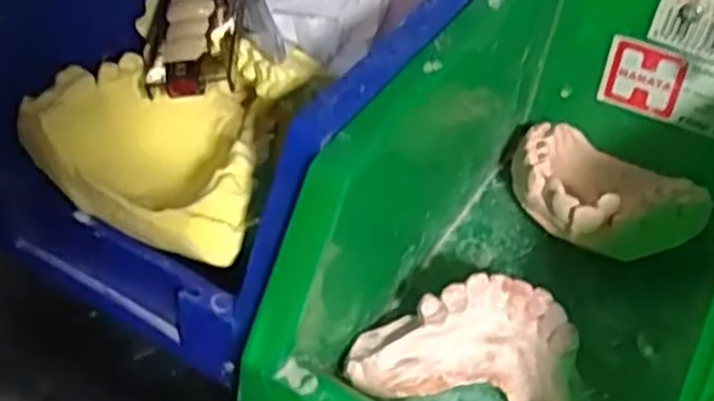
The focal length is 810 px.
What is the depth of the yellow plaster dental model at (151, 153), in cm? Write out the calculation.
Edge pixels: (22, 100), (251, 206)
Real span: about 6.4 cm
Span in pixels = sqrt((251 - 22)^2 + (206 - 100)^2) = 252 px
Distance = focal length * real span / span in pixels = 810 * 6.4 / 252 = 20.6 cm
